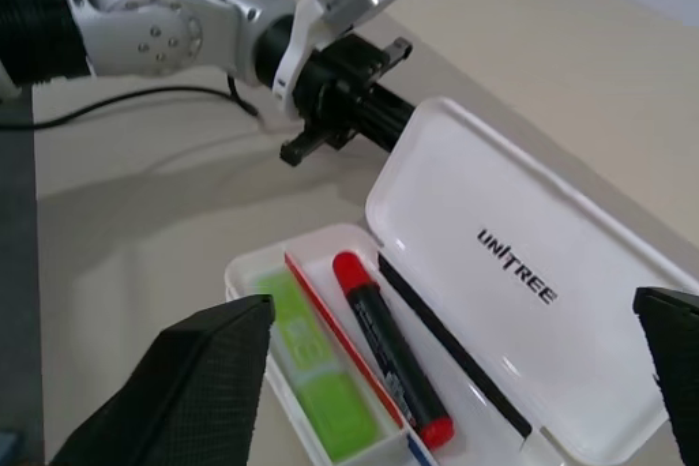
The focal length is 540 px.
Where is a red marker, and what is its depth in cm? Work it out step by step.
Location: (408, 382)
Edge pixels: (376, 357), (404, 342)
Span in pixels = sqrt((404 - 376)^2 + (357 - 342)^2) = 32 px
Actual span ≈ 1.6 cm
Distance = focal length * actual span / span in pixels = 540 * 1.6 / 32 = 27.0 cm
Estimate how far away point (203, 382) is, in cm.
7.1
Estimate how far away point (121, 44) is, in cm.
28.8
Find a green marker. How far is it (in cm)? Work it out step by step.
Location: (329, 395)
Edge pixels: (287, 378), (333, 352)
Span in pixels = sqrt((333 - 287)^2 + (378 - 352)^2) = 53 px
Actual span ≈ 2.6 cm
Distance = focal length * actual span / span in pixels = 540 * 2.6 / 53 = 26.5 cm
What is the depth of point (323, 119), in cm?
32.7
